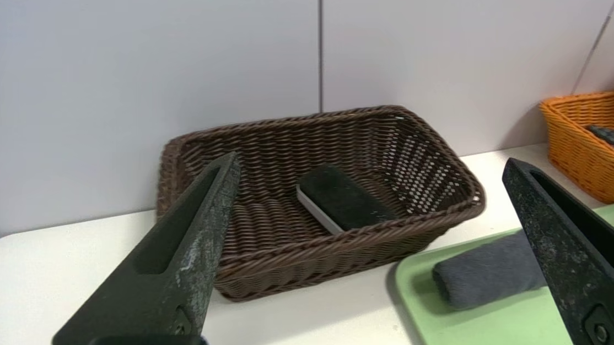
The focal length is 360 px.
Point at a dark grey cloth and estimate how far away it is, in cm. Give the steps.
Location: (491, 272)
Opposite edges: (477, 247), (497, 299)
Apparent span = √((497 − 477)² + (299 − 247)²) = 56 px
Physical span ≈ 5.0 cm
Depth = focal length × physical span / apparent span = 360 × 5.0 / 56 = 32.1 cm
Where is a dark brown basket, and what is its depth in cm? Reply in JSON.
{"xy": [284, 255], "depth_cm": 27.9}
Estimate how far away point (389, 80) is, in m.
0.44
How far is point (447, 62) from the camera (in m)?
0.45
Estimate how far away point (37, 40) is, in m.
0.31
